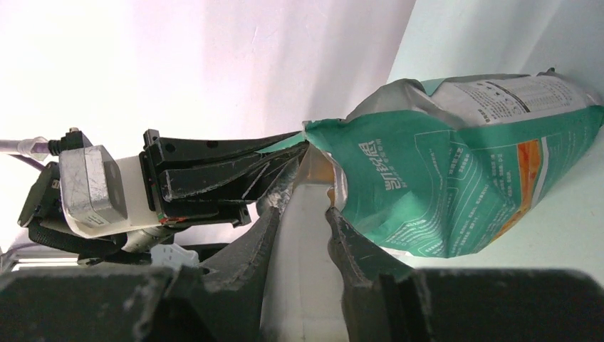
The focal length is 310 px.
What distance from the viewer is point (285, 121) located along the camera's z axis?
2.666ft

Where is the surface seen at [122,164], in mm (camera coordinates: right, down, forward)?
(-135, -5, 227)

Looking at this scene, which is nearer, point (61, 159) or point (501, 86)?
point (61, 159)

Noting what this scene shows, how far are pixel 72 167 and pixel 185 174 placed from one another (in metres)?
0.070

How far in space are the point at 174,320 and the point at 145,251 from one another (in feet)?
1.108

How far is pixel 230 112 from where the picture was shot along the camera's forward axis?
2.520 ft

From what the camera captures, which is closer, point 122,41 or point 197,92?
point 122,41

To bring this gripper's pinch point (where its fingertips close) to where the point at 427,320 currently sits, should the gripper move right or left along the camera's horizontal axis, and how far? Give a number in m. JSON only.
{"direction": "right", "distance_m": 0.016}

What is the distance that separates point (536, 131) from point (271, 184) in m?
0.240

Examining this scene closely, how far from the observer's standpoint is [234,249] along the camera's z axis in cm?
9.0

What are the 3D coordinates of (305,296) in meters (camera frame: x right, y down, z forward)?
(0.000, 0.035, 0.086)

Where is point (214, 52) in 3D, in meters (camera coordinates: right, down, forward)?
(-0.201, -0.267, 0.684)

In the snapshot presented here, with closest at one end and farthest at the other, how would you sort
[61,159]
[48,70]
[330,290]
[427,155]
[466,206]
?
[330,290], [61,159], [427,155], [466,206], [48,70]

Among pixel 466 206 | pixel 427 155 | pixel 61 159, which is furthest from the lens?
pixel 466 206

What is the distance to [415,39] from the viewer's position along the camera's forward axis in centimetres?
66.6

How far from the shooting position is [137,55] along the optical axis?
0.651 m

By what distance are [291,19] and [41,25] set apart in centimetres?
49.2

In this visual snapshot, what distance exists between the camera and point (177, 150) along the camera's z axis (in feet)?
0.776

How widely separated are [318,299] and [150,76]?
732 mm

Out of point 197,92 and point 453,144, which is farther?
point 197,92

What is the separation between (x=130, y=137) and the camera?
74.5cm

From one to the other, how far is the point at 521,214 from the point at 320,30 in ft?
1.922

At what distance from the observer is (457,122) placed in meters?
0.258

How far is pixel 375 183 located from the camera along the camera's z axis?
188 mm

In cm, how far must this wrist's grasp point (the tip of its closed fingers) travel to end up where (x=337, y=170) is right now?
3.6

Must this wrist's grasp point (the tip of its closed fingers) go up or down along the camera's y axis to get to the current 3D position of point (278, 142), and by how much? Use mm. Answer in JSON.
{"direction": "up", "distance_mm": 42}

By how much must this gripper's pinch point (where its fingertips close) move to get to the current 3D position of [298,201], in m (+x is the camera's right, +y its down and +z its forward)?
(-0.002, -0.004, -0.008)
